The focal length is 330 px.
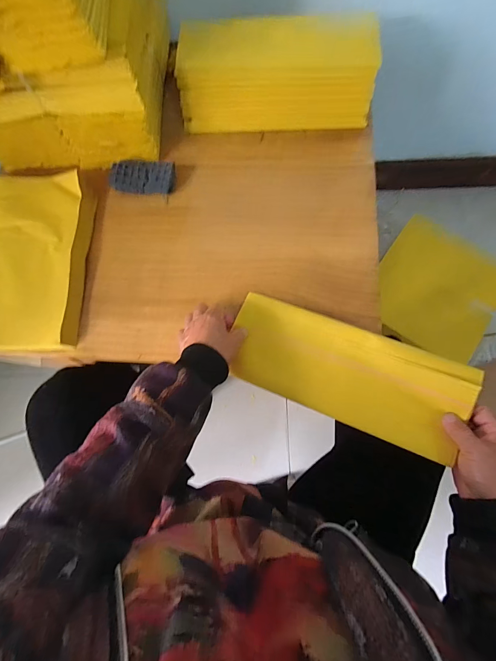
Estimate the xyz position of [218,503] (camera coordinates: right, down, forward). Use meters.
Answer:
(-0.033, 0.195, 0.355)

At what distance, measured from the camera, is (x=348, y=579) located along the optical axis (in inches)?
8.32

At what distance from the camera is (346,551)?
236mm

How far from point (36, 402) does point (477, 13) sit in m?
1.109

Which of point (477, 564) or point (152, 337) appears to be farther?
point (152, 337)

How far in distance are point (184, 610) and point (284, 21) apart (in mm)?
716

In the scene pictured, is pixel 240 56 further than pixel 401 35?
No

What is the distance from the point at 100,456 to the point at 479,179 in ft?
4.136

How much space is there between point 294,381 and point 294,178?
1.142 ft

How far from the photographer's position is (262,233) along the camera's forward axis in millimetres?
540

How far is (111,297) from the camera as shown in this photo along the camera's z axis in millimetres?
515

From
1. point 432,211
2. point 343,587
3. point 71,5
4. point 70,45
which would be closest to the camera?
point 343,587

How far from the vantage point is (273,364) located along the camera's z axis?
44.6cm

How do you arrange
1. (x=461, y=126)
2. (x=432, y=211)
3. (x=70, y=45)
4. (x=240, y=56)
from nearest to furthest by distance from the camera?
(x=70, y=45) → (x=240, y=56) → (x=461, y=126) → (x=432, y=211)

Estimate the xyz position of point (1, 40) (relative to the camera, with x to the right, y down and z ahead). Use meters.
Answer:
(-0.299, -0.351, 0.420)

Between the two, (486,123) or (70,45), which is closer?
(70,45)

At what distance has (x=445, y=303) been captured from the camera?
0.747 metres

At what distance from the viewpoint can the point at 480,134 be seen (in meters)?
0.849

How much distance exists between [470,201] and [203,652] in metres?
1.347

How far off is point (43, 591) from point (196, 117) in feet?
2.180

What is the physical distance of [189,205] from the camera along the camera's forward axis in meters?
0.566

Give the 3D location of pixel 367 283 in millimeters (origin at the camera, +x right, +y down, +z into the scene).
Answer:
(178, -67, 483)

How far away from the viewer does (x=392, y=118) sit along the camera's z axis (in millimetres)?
878
